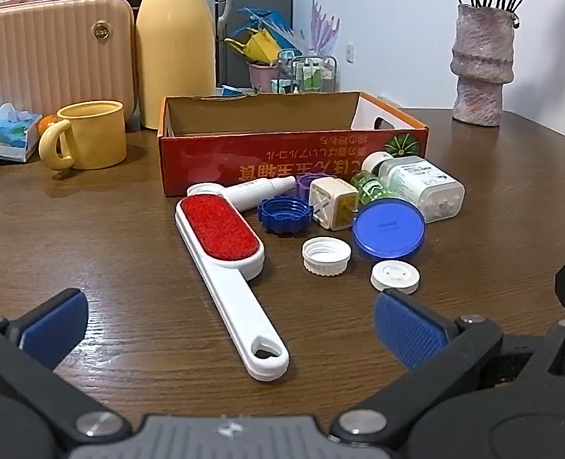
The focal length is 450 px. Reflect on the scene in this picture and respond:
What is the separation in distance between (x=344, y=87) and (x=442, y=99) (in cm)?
90.1

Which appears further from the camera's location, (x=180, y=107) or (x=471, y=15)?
(x=471, y=15)

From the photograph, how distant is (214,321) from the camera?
0.316 meters

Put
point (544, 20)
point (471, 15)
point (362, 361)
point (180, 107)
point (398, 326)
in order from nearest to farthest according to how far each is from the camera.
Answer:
point (398, 326)
point (362, 361)
point (180, 107)
point (471, 15)
point (544, 20)

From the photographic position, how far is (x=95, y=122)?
1.765ft

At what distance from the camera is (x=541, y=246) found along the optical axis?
417mm

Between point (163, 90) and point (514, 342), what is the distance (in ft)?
2.315

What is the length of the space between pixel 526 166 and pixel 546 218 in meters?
0.196

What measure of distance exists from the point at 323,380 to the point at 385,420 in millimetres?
216

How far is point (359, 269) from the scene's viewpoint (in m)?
0.383

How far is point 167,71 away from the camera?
688mm

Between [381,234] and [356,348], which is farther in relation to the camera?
[381,234]

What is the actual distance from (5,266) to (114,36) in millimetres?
446

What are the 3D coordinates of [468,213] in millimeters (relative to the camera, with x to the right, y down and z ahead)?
(213, -14, 483)

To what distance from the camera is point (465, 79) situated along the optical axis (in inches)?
32.40

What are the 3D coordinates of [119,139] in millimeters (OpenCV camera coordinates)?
(-223, -122, 579)

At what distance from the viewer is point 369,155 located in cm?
52.3

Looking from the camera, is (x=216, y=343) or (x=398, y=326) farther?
(x=216, y=343)

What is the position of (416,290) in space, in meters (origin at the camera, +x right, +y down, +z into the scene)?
(0.110, 0.051, 0.356)

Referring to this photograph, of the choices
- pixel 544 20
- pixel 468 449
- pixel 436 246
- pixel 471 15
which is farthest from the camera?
pixel 544 20

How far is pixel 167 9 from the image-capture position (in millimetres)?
647

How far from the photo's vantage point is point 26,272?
0.349m

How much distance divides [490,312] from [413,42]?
1395 mm
